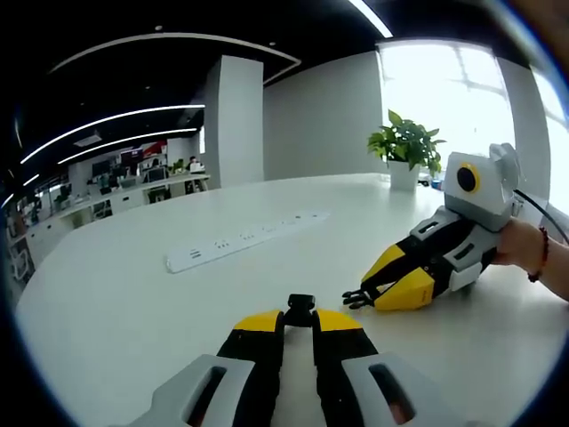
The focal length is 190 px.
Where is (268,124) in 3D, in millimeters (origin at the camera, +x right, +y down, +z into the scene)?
(-465, -1933, 3231)

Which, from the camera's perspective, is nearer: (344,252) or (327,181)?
(344,252)

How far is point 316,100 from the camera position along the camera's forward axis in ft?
7.910

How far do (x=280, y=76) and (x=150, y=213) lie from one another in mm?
3422

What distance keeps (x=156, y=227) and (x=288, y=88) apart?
3331mm

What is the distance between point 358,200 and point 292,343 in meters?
0.465

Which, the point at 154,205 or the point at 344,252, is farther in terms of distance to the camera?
the point at 154,205

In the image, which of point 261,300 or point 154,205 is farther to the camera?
point 154,205

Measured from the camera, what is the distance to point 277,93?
285.2 centimetres

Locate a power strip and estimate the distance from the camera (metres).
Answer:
[244,238], 0.280 metres

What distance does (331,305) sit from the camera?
14.8 centimetres

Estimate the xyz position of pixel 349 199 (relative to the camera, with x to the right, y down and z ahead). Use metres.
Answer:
(0.162, -0.073, 0.521)

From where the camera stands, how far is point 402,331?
111 millimetres

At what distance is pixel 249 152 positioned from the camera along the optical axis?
2413mm

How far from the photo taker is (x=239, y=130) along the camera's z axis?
2.205 metres

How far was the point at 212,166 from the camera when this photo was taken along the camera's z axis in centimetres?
232.8

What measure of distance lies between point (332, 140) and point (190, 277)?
106.06 inches

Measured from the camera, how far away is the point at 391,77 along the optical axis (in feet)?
5.258
